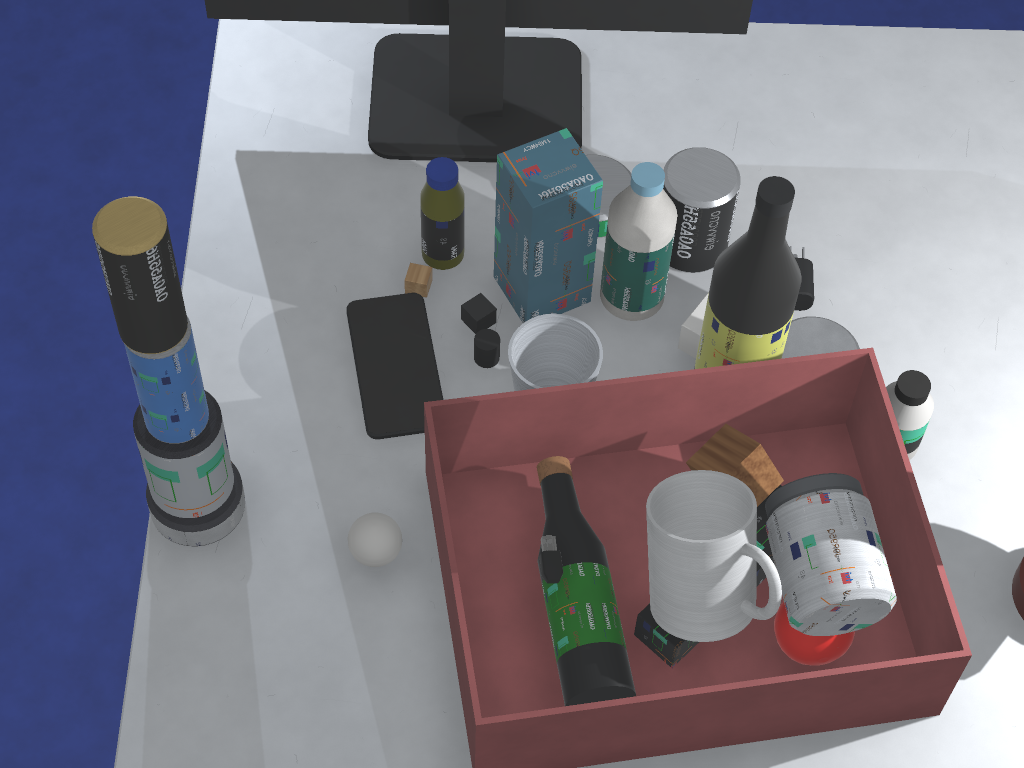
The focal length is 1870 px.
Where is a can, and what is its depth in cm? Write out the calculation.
Position in the image: (171, 391)
Opposite edges: (137, 391), (200, 375)
Apparent span = sqrt((200 - 137)^2 + (391 - 375)^2) = 65 px
Real span ≈ 5.1 cm
Distance from the camera = focal length * real span / apparent span = 1870 * 5.1 / 65 = 146.7 cm
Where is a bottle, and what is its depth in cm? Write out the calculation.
Position in the image: (753, 287)
Opposite edges: (714, 268), (800, 285)
Apparent span = sqrt((800 - 714)^2 + (285 - 268)^2) = 88 px
Real span ≈ 7.4 cm
Distance from the camera = focal length * real span / apparent span = 1870 * 7.4 / 88 = 157.2 cm
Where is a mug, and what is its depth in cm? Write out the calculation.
Position in the image: (706, 571)
Opposite edges: (710, 471), (717, 640)
Apparent span = sqrt((717 - 710)^2 + (640 - 471)^2) = 169 px
Real span ≈ 13.9 cm
Distance from the camera = focal length * real span / apparent span = 1870 * 13.9 / 169 = 153.8 cm
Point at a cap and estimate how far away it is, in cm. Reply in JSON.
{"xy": [486, 348], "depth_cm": 174.7}
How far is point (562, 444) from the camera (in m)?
1.693
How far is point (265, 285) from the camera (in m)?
1.817
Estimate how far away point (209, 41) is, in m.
3.106
